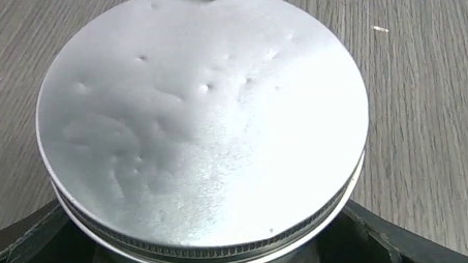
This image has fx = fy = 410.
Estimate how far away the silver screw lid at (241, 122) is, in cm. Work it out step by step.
Actual size ≈ 7.6 cm
Edges: (37, 131), (367, 117)
Size in pixels = √((367 − 37)² + (131 − 117)²) = 330 px
Depth = focal length × actual size ÷ size in pixels = 410 × 7.6 ÷ 330 = 9.4 cm
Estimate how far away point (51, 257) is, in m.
0.101
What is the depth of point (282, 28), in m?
0.107
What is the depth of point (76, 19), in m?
0.218
